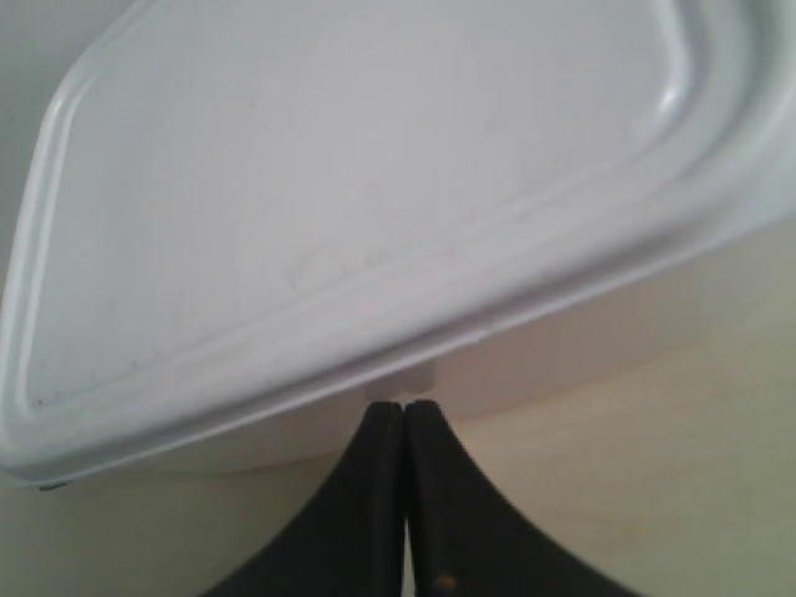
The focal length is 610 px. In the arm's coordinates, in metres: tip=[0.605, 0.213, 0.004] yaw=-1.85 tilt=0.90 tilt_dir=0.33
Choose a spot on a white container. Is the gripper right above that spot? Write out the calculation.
White container: at (291, 202)
Going straight down, the gripper lands at: (476, 455)
Error right in the picture ≈ -0.007 m
Error up in the picture ≈ 0.044 m
Picture right, in the arm's axes = (cos(yaw), sin(yaw)) = (cos(-1.85), sin(-1.85)) = (-0.276, -0.961)
Picture up, in the arm's axes = (-sin(yaw), cos(yaw)) = (0.961, -0.276)
Move = error right × picture right + error up × picture up = -0.007 × (-0.276, -0.961) + 0.044 × (0.961, -0.276) = (0.044, -0.005) m
Target = tip + move = (0.605, 0.213) + (0.044, -0.005) = (0.649, 0.208) m
Distance to move = √(0.044² + (-0.005)²) = 0.044 m
Lined up (within 0.02 m)? 0.044 ≥ 0.02, so no
